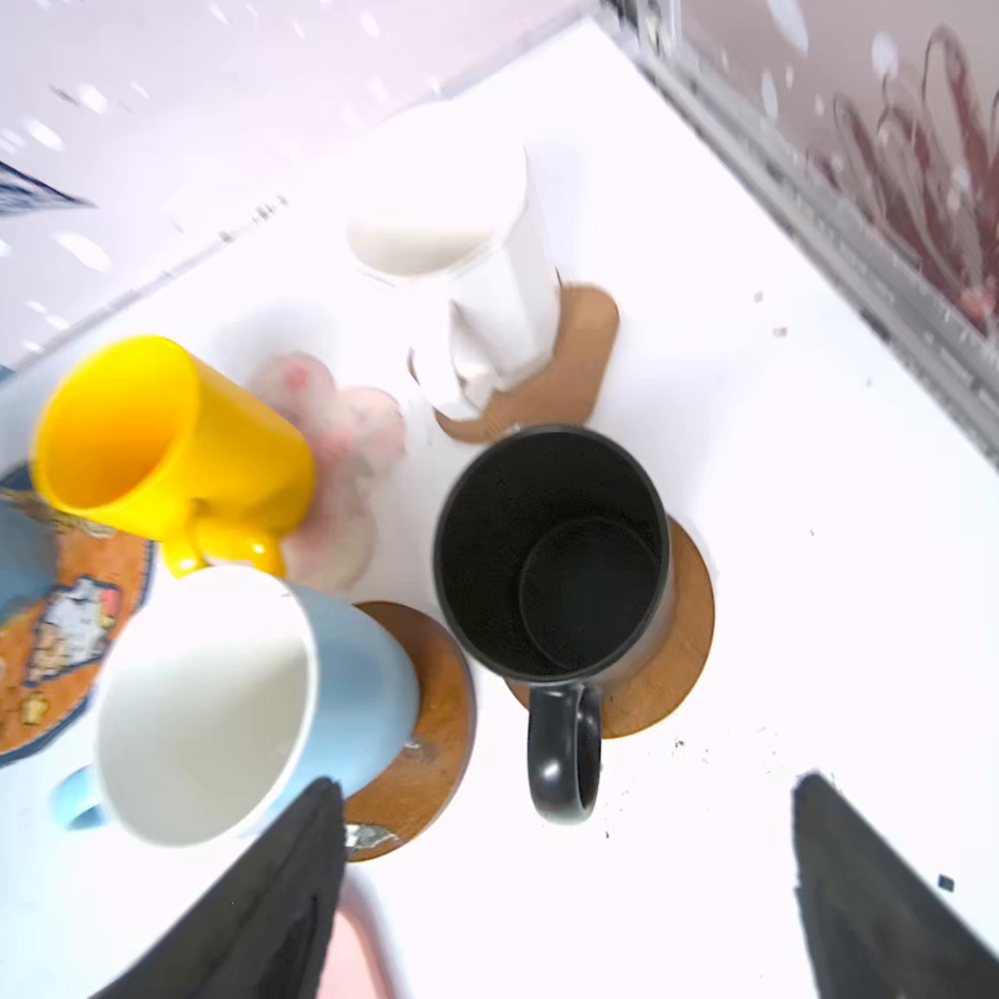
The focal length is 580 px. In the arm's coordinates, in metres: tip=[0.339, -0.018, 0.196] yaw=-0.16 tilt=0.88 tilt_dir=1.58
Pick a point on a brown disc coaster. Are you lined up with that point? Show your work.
Brown disc coaster: pixel (642, 702)
Spot straight below the gripper: (647, 766)
Gap right in the image ≈ 0.000 m
Gap up in the image ≈ 0.025 m
Image right, in the arm's axes = (cos(yaw), sin(yaw)) = (cos(-0.16), sin(-0.16)) = (0.987, -0.159)
Image up, in the arm's axes = (-sin(yaw), cos(yaw)) = (0.159, 0.987)
Move = gap right · image right + gap up · image up = 0.000 · (0.987, -0.159) + 0.025 · (0.159, 0.987) = (0.004, 0.025) m
Goal = tip + move = (0.339, -0.018) + (0.004, 0.025) = (0.343, 0.007) m
Length of the move = √(0.004² + 0.025²) = 0.025 m
Lined up (within 0.02 m)? 0.025 ≥ 0.02, so no
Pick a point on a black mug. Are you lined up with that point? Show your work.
Black mug: pixel (550, 550)
Spot straight below the gripper: (647, 766)
Gap right in the image ≈ -0.043 m
Gap up in the image ≈ 0.091 m
Image right, in the arm's axes = (cos(yaw), sin(yaw)) = (cos(-0.16), sin(-0.16)) = (0.987, -0.159)
Image up, in the arm's axes = (-sin(yaw), cos(yaw)) = (0.159, 0.987)
Move = gap right · image right + gap up · image up = -0.043 · (0.987, -0.159) + 0.091 · (0.159, 0.987) = (-0.028, 0.097) m
Goal = tip + move = (0.339, -0.018) + (-0.028, 0.097) = (0.311, 0.079) m
Length of the move = √((-0.028)² + 0.097²) = 0.101 m
Lined up (within 0.02 m)? 0.101 ≥ 0.02, so no
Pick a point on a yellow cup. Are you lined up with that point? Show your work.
Yellow cup: pixel (210, 507)
Spot straight below the gripper: (647, 766)
Gap right in the image ≈ -0.188 m
Gap up in the image ≈ 0.099 m
Image right, in the arm's axes = (cos(yaw), sin(yaw)) = (cos(-0.16), sin(-0.16)) = (0.987, -0.159)
Image up, in the arm's axes = (-sin(yaw), cos(yaw)) = (0.159, 0.987)
Move = gap right · image right + gap up · image up = -0.188 · (0.987, -0.159) + 0.099 · (0.159, 0.987) = (-0.170, 0.128) m
Goal = tip + move = (0.339, -0.018) + (-0.170, 0.128) = (0.169, 0.110) m
Length of the move = √((-0.170)² + 0.128²) = 0.213 m
Lined up (within 0.02 m)? 0.213 ≥ 0.02, so no
